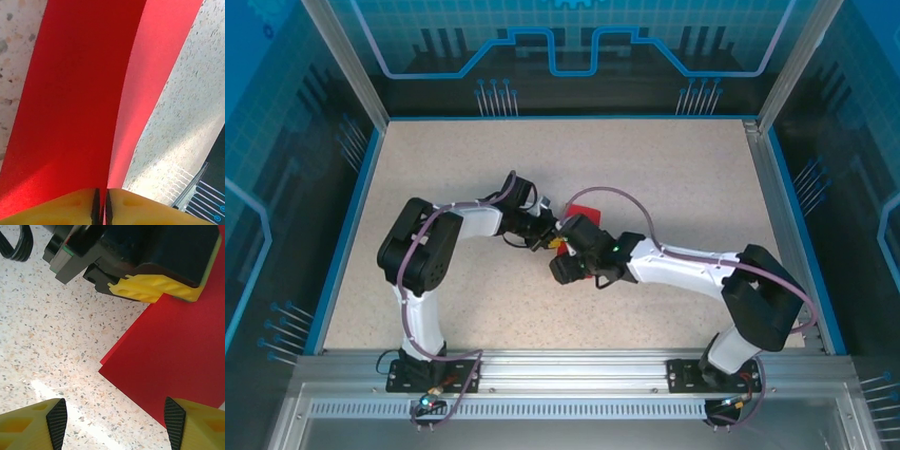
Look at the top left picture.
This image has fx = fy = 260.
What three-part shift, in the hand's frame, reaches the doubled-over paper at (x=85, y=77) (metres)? The end effector reaches the doubled-over paper at (x=85, y=77) with its fingertips after moving 0.005 m to the left, 0.046 m up and 0.002 m forward.
